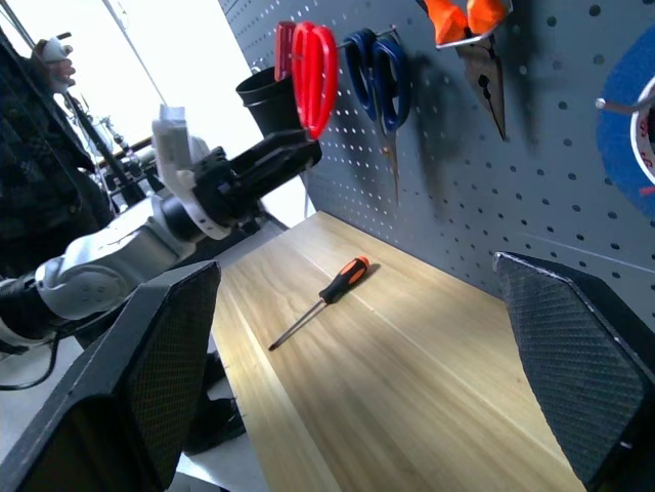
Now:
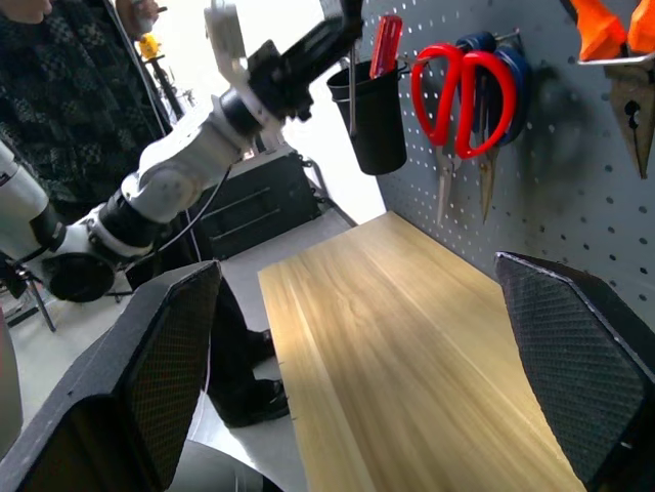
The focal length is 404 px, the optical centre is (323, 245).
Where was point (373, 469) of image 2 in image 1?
[322, 446]
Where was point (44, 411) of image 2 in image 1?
on the gripper
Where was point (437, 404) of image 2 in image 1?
[375, 375]
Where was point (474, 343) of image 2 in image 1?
[403, 316]
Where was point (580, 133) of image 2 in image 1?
[457, 110]
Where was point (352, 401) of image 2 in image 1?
[298, 389]
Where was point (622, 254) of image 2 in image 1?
[507, 212]
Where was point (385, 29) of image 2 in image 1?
[282, 34]
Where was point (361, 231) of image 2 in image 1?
[293, 233]
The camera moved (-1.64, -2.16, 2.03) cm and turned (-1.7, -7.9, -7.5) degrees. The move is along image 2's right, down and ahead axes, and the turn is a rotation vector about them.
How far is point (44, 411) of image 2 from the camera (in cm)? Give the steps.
Same point in image 1: it moves with the camera, so can't triangulate
Depth by eye ≈ 5.5 cm
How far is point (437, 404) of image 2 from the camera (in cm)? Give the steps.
Same point in image 1: (375, 375)
Lens distortion: small
Corrected for the turn = (375, 375) rotated by (1.7, 7.9, 7.5) degrees = (415, 374)
Shift in y = 374 − 404 = -30 px
Pixels from centre = 374 − 245 = 129 px
Depth = (focal length × move down − pixels from centre × move ahead) ÷ shift = (404 × (-2.16) − 129 × 2.03) ÷ (-30) = (-872.64 − 261.87) ÷ (-30) = -1134.51 ÷ (-30) = 37.8 cm
